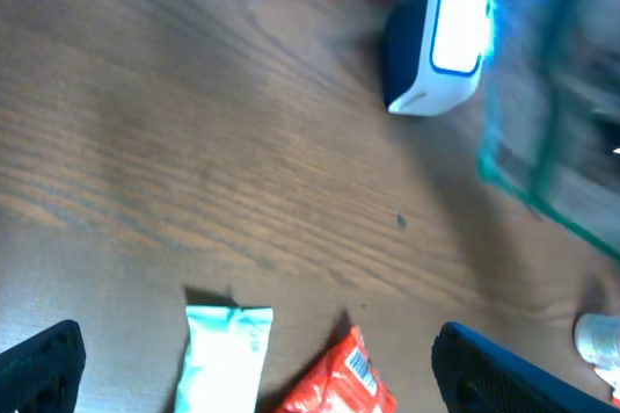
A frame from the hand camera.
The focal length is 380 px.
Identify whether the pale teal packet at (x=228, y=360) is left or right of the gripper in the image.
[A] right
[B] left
[B] left

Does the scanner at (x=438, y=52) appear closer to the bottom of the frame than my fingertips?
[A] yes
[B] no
[B] no

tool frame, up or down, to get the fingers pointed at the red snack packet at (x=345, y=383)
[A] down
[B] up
[A] down

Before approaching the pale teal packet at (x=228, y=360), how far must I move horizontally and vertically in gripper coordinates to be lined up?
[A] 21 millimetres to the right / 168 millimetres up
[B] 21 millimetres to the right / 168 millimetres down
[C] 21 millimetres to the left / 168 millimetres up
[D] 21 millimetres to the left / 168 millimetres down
[D] 21 millimetres to the left / 168 millimetres down

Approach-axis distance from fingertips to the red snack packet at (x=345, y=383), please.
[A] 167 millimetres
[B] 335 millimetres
[A] 167 millimetres

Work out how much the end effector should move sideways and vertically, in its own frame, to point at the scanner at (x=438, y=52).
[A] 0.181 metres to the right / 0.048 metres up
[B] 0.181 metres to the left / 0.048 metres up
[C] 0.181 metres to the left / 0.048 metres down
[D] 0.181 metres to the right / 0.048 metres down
[A] 0.181 metres to the right / 0.048 metres up

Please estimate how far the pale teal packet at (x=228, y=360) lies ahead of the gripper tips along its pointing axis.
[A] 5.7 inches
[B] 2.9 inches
[A] 5.7 inches

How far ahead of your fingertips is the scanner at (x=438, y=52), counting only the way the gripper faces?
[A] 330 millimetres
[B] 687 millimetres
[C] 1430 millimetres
[A] 330 millimetres

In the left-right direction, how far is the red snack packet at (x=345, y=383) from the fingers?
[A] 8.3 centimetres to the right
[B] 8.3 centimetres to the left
[A] 8.3 centimetres to the right

